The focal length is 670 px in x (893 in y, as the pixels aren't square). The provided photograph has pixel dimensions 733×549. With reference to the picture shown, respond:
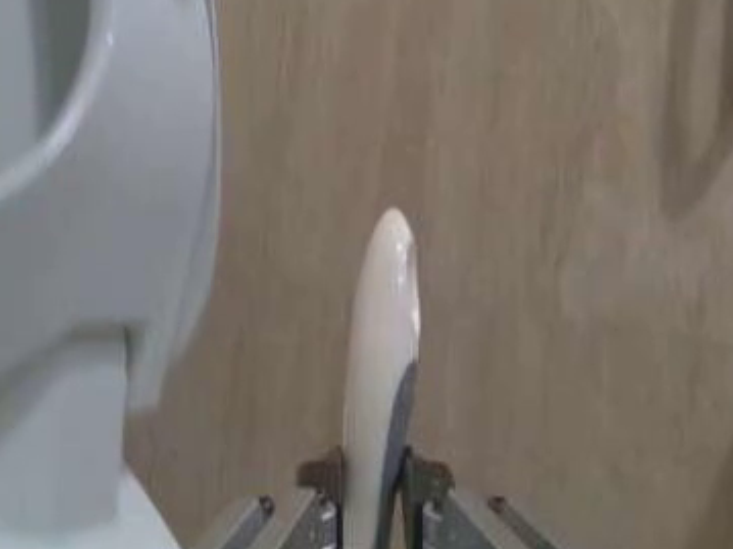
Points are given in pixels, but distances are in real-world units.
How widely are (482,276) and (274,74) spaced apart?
28.0 cm

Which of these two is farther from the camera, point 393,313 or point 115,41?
point 115,41

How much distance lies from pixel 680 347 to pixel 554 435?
0.121 m

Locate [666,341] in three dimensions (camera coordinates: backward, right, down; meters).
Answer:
(-0.574, 0.255, 0.043)

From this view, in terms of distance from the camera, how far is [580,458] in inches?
23.41

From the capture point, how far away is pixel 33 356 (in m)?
0.303

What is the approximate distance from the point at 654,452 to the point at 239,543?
0.507 metres

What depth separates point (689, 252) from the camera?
0.571 m

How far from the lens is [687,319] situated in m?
0.569

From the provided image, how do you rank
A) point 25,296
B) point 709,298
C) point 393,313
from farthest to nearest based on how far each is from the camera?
point 709,298 > point 25,296 > point 393,313

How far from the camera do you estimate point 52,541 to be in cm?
32.3

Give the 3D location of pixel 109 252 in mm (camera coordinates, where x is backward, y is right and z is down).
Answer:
(-327, -130, -8)

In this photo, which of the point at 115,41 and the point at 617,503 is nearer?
the point at 115,41

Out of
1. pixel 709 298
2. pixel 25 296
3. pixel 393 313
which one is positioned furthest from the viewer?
pixel 709 298

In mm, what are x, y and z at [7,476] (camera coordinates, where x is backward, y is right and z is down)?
(-305, -170, 71)

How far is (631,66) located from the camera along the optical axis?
592 mm

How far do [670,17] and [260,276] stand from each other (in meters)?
0.437

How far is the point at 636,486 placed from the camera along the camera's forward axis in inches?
22.75

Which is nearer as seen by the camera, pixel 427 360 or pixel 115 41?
pixel 115 41

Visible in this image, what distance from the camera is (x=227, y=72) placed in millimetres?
738

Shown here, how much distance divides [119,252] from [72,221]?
1.39 inches

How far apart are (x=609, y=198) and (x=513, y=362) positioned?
0.457 feet

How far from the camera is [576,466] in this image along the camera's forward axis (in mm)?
596
